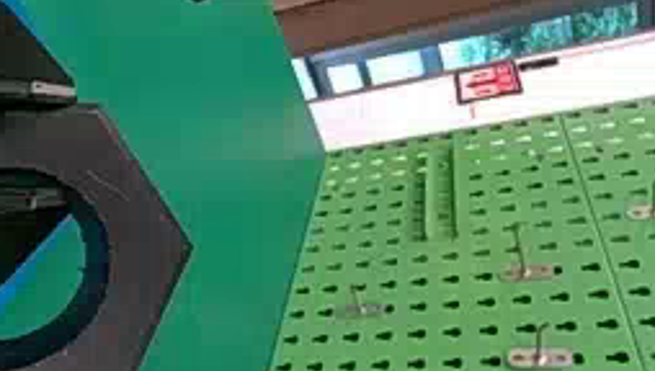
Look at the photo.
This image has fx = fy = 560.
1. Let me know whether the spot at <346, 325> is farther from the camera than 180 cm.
no
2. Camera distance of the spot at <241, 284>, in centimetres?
80.8 cm
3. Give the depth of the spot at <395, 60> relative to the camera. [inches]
151.6 in
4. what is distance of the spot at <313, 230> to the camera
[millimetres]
1085 mm
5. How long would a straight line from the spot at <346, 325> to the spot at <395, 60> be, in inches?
125.8 in
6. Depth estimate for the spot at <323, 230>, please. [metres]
1.078 m
